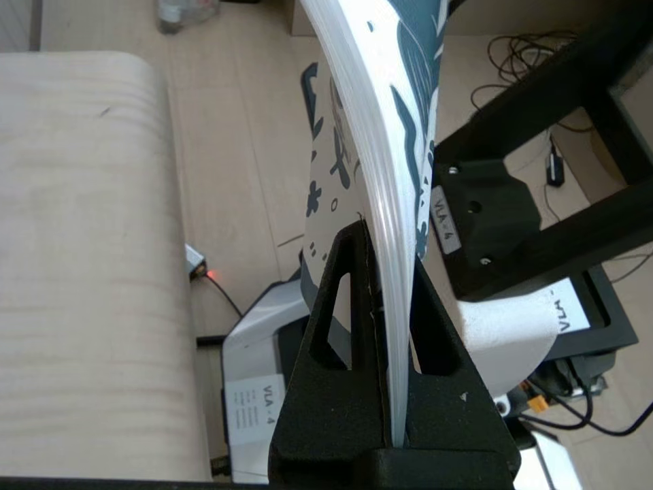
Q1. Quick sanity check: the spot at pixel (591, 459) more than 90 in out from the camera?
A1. no

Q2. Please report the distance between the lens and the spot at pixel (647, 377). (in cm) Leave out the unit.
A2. 114.7

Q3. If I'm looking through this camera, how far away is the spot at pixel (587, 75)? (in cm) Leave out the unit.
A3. 21.4

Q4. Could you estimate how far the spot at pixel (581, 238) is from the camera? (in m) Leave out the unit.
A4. 0.190

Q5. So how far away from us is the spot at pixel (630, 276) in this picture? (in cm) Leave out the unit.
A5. 128.9

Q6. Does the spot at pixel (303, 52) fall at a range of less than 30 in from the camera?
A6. no

